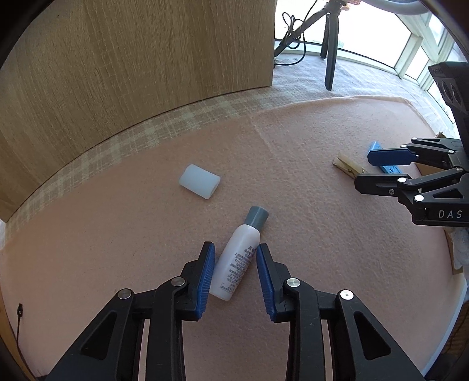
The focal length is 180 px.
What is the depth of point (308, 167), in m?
0.166
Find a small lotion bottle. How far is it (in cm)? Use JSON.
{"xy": [238, 253], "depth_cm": 11.6}
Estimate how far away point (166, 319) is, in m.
0.054
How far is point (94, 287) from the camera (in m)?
0.109
